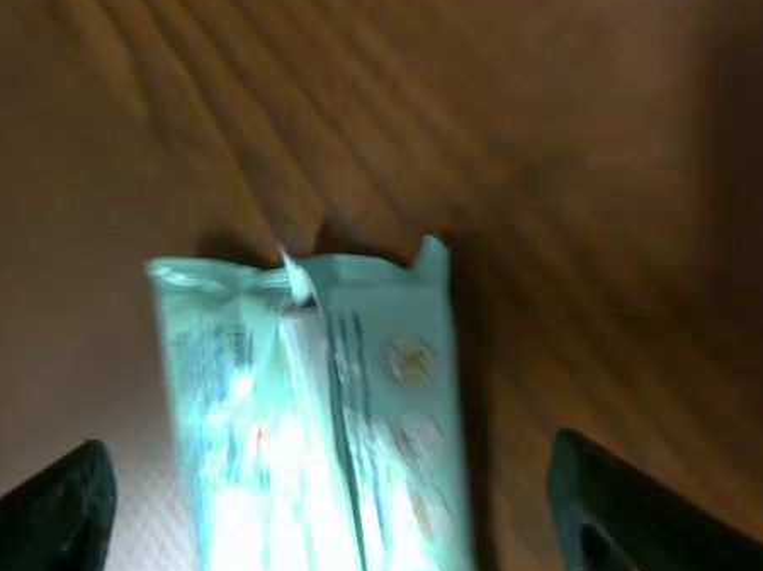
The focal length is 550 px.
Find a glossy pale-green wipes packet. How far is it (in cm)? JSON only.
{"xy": [311, 361], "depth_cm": 14.5}
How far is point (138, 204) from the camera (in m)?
0.180
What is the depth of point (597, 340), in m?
0.155
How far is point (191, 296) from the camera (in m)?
0.158
